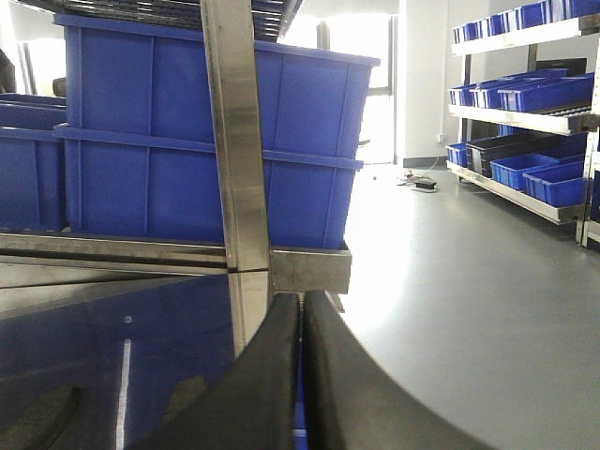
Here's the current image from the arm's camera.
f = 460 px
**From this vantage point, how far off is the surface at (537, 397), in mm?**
1745 millimeters

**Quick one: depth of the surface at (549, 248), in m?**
3.062 meters

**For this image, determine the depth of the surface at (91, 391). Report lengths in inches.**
16.2 inches

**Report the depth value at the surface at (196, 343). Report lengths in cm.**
48.4 centimeters

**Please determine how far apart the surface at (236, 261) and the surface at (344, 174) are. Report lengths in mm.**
225 millimeters

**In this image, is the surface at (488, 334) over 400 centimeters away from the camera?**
no

